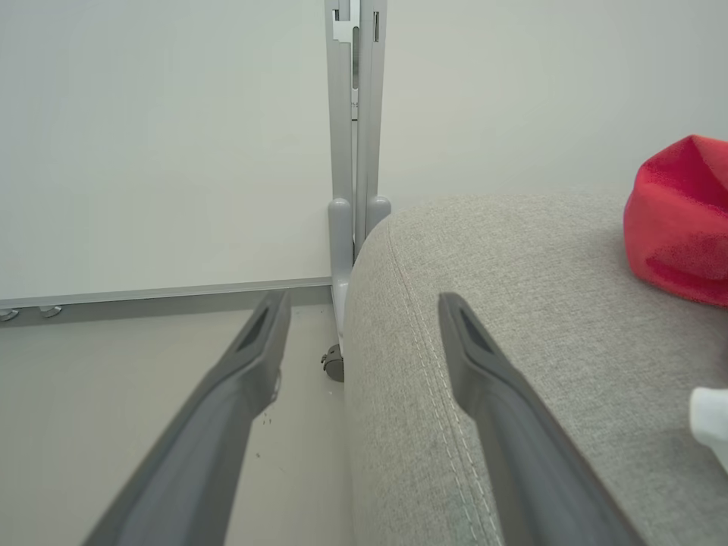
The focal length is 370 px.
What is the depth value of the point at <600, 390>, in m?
0.163 meters

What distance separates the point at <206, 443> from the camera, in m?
0.064 meters

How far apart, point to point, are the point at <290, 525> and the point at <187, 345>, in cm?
36.6 centimeters

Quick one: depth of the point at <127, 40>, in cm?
46.0 centimeters

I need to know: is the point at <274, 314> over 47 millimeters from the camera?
Yes

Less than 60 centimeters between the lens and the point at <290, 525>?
Yes

